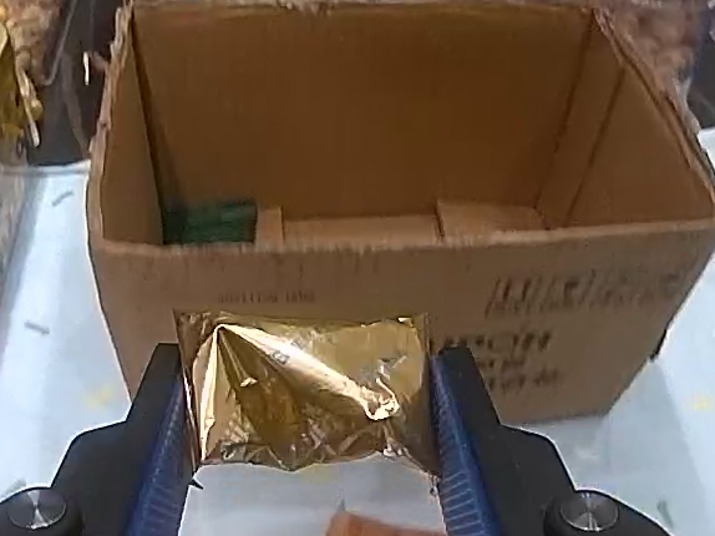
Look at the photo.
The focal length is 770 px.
In a horizontally flipped print of this photo, which half, right or left, should you tell a friend to check for the part of the cardboard box at (482, 166)? Format: JSON
Answer: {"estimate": "left"}
Which way should the gripper drift, right or left, to steer clear of the cardboard box at (482, 166)? Format: JSON
Answer: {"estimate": "left"}
